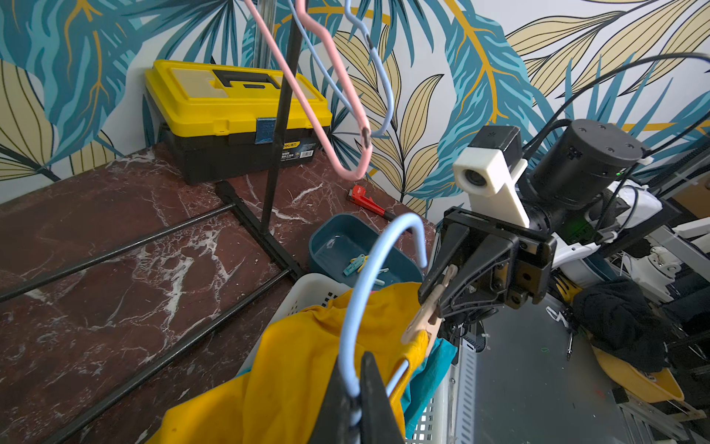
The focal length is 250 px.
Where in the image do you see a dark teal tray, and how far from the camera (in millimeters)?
(326, 246), 567 millimeters

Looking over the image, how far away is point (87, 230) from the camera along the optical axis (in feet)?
1.349

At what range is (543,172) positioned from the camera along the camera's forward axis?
247 mm

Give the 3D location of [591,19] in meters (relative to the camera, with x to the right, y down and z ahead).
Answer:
(0.441, -0.352, 0.461)

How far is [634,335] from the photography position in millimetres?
558

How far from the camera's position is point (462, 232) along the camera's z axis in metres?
0.238

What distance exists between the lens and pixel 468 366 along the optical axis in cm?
51.5

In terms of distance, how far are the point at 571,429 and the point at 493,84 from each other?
70.9cm

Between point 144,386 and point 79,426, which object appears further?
point 144,386

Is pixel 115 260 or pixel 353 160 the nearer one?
pixel 115 260

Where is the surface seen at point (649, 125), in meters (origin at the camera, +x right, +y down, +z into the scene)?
(0.607, -0.184, 0.510)

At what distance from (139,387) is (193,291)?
0.132 m

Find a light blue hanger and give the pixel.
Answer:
(350, 337)

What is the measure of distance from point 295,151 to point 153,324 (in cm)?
45.8

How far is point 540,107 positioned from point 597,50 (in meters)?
0.118

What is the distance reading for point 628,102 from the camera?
503mm

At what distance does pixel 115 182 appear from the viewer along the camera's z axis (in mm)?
478

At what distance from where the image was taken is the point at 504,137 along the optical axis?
18.6 cm

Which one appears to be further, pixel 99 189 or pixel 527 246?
pixel 99 189
